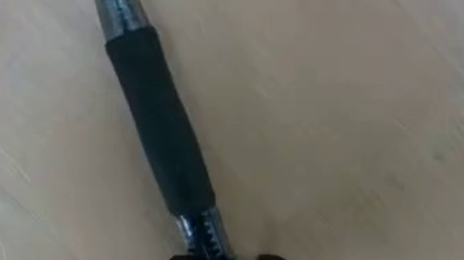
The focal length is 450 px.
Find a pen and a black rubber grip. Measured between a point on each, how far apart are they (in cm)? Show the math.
Pen: at (134, 47), depth ≈ 8.6 cm
Black rubber grip: at (164, 128), depth ≈ 9.0 cm
Difference across the image ≈ 1.6 cm
Depth difference = 9.0 - 8.6 = 0.4 cm
Total distance = √(difference across the image² + depth difference²) = √(1.6² + 0.4²) = 1.6 cm
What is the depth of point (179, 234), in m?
0.105
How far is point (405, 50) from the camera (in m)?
0.084
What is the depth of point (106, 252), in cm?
11.0
